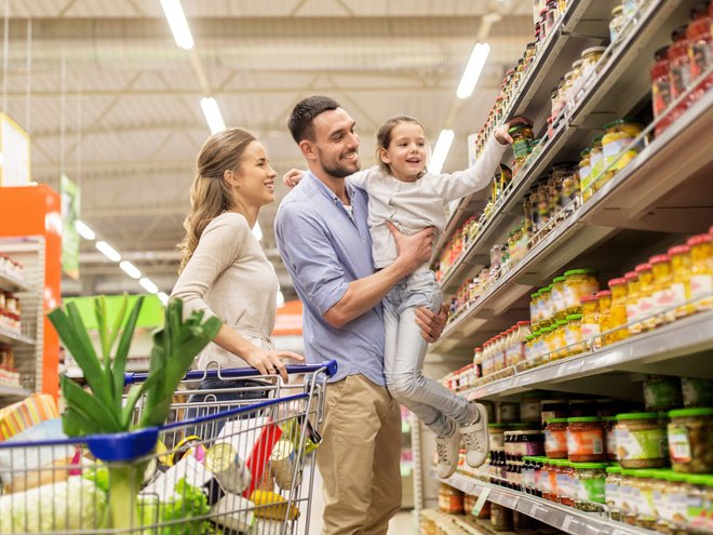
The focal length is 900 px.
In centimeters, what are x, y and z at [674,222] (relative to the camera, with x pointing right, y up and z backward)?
(84, 12, -232)

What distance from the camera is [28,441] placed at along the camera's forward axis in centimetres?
153

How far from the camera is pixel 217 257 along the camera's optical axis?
282cm

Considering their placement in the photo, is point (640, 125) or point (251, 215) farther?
point (251, 215)

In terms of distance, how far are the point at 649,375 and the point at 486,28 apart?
8.18 m

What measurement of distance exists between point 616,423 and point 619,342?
444 mm

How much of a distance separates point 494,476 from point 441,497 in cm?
183

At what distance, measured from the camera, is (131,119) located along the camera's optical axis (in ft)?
47.8

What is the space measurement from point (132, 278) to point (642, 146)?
73.1 ft

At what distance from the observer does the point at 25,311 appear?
6.82m

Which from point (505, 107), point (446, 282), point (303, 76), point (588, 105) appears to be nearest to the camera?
point (588, 105)

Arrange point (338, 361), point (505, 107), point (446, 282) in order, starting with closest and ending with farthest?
point (338, 361) → point (505, 107) → point (446, 282)

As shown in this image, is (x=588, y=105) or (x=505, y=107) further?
(x=505, y=107)

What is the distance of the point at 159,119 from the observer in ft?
48.1

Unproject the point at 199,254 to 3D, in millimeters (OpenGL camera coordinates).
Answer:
(-482, 40, -2788)

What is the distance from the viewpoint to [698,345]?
1.57 meters

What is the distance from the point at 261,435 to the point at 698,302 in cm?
96

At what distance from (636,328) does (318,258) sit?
50.5 inches

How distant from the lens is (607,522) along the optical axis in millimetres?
2125

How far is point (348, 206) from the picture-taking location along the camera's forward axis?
3.38 metres

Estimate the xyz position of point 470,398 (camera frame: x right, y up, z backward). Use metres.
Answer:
(0.52, -0.59, -4.03)

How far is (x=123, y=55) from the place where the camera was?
10338 mm

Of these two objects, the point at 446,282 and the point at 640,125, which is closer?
the point at 640,125
